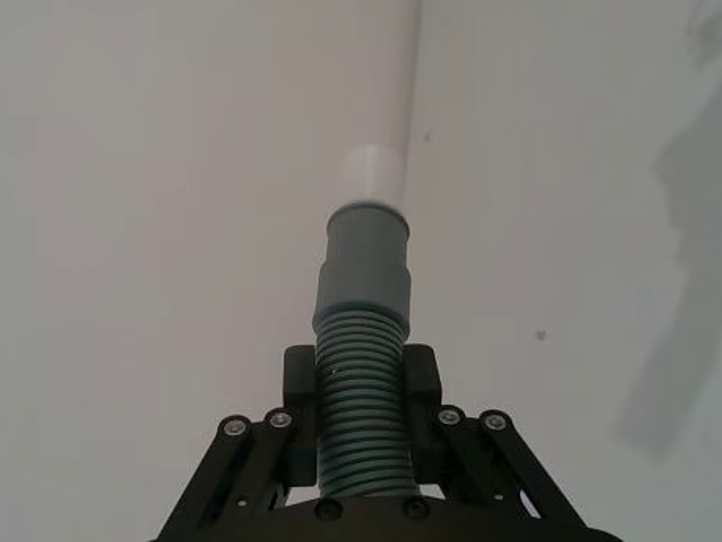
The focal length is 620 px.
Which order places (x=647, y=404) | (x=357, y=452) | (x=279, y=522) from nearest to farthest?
(x=279, y=522), (x=357, y=452), (x=647, y=404)

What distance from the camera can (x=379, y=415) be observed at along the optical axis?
137mm

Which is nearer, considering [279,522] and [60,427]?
[279,522]

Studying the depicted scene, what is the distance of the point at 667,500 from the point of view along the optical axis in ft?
0.73

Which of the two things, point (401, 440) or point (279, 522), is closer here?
point (279, 522)

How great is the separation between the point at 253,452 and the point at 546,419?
0.643 ft

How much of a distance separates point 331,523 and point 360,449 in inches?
1.52

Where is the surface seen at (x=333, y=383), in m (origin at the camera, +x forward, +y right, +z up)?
(0.141, -0.006, -0.026)

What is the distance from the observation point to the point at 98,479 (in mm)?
368

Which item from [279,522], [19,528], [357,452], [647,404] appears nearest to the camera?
[279,522]

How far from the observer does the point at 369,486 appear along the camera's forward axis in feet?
0.41

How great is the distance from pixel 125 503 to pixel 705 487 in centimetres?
31.4

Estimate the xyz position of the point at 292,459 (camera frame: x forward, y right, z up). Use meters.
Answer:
(0.127, -0.014, -0.039)

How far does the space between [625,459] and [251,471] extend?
180 millimetres

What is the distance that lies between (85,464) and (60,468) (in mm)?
15

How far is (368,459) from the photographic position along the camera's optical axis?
0.424 ft

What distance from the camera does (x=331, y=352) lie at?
0.15 metres

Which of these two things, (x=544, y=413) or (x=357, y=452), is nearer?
(x=357, y=452)

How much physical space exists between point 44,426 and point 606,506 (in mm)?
316

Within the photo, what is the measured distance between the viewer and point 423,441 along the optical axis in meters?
0.13

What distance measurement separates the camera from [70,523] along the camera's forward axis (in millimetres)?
359

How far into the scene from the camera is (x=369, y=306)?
0.494 ft

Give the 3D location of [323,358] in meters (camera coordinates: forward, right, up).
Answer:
(0.146, -0.009, -0.021)
